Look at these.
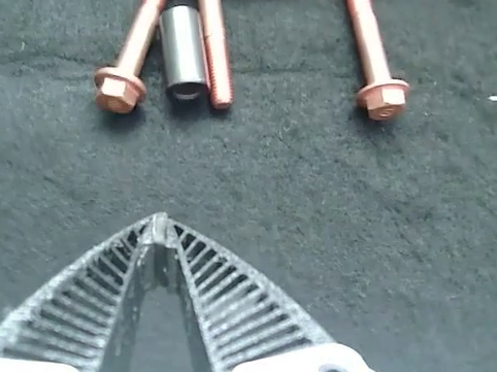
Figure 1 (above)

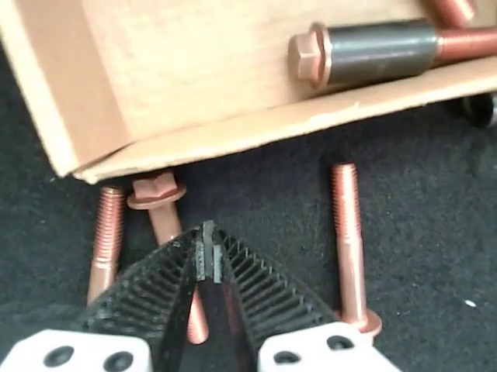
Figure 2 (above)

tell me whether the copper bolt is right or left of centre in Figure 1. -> right
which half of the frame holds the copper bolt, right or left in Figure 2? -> left
